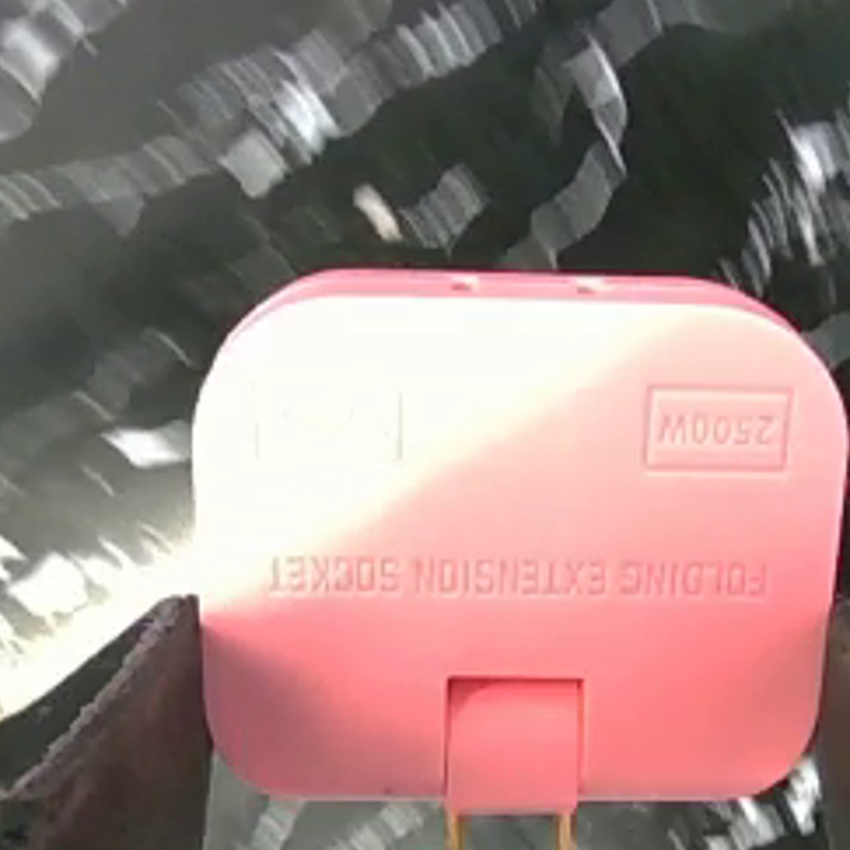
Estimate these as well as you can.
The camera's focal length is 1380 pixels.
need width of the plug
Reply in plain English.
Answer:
6.3 cm or so.
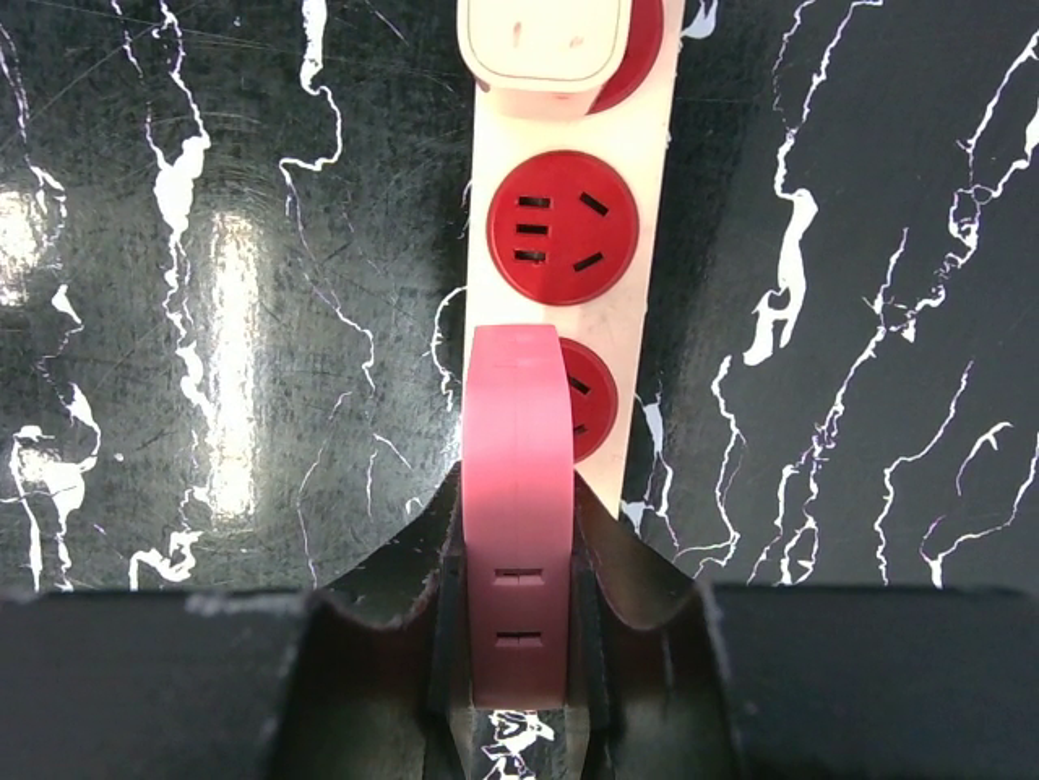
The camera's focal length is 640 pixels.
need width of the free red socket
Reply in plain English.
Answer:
3.6 cm or so.
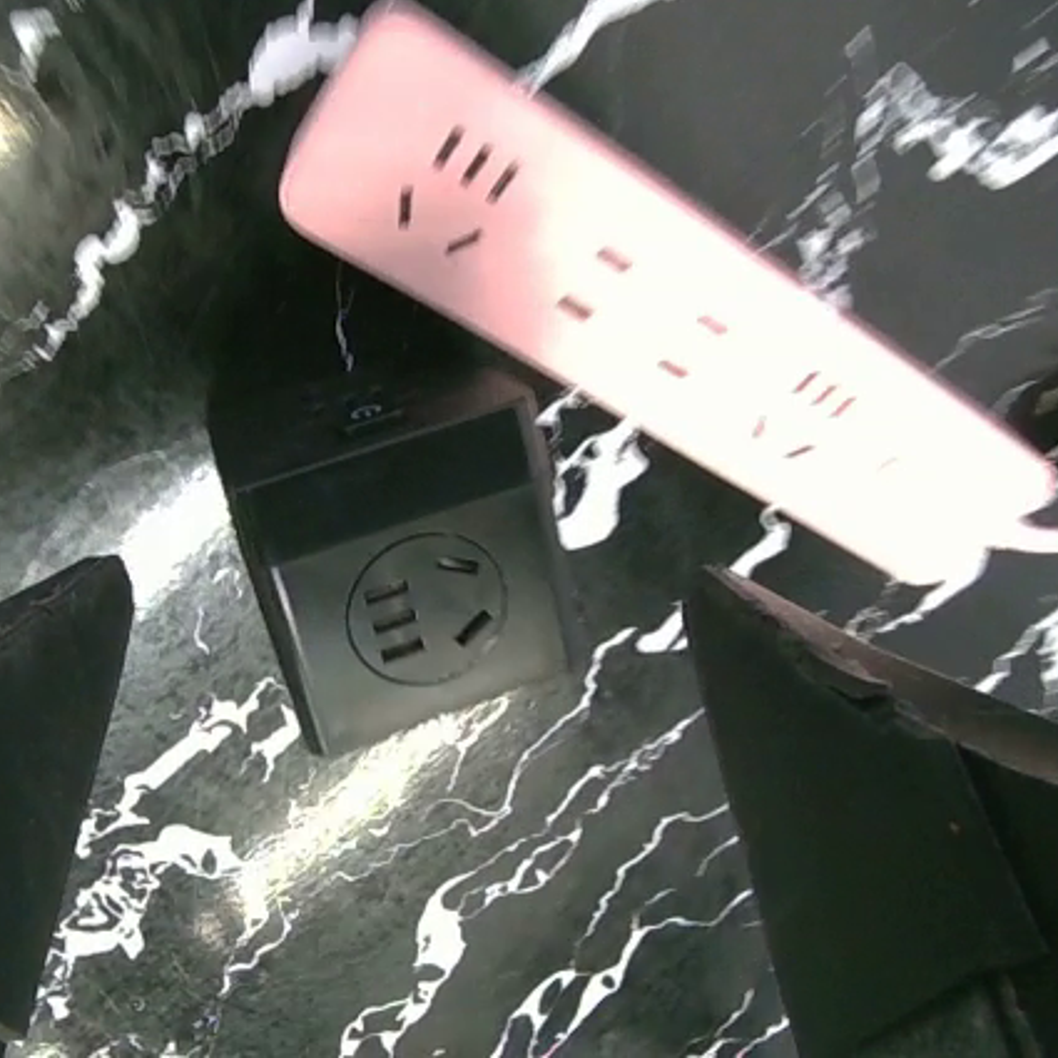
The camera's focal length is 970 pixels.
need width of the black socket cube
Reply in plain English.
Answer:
5.5 cm or so.
